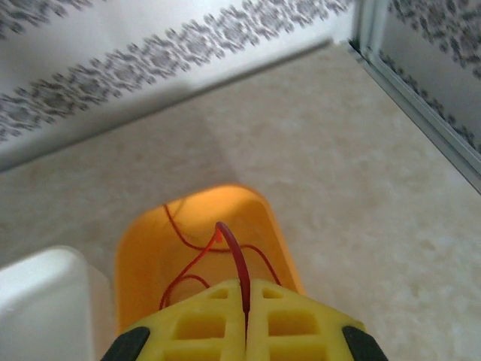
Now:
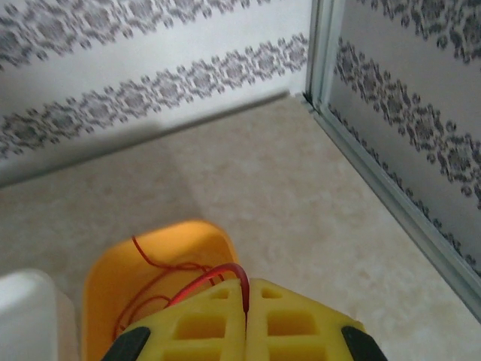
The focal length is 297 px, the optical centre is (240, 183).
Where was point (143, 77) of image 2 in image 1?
[168, 31]
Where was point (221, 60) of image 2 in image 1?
[254, 5]
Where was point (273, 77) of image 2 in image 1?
[315, 22]
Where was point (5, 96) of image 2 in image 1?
[29, 60]
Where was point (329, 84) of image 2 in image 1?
[381, 26]
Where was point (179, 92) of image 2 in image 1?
[208, 47]
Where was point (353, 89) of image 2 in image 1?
[413, 28]
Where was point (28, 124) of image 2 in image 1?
[56, 90]
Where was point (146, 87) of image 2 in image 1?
[173, 42]
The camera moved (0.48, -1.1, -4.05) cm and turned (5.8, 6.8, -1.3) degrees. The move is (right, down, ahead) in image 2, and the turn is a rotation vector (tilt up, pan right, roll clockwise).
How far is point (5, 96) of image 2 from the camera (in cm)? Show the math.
Same point in image 1: (29, 60)
Lens distortion: small
Corrected for the turn = (29, 60) rotated by (-5.8, -6.8, 1.3) degrees = (-16, 79)
Disparity in x = -16 - 5 = -21 px
Pixels from centre = -16 - 240 = -256 px
Depth = (focal length * move right - pixels from centre * move ahead) / disparity = (297 * 0.48 - (-256) * (-4.05)) / (-21) = (142.56 - 1036.8) / (-21) = -894.24 / (-21) = 42.6 cm
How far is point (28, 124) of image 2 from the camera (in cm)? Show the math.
Same point in image 1: (56, 90)
Lens distortion: small
Corrected for the turn = (56, 90) rotated by (-5.8, -6.8, 1.3) degrees = (11, 111)
Disparity in x = 11 - 28 = -17 px
Pixels from centre = 11 - 240 = -229 px
Depth = (focal length * move right - pixels from centre * move ahead) / disparity = (297 * 0.48 - (-229) * (-4.05)) / (-17) = (142.56 - 927.45) / (-17) = -784.89 / (-17) = 46.2 cm
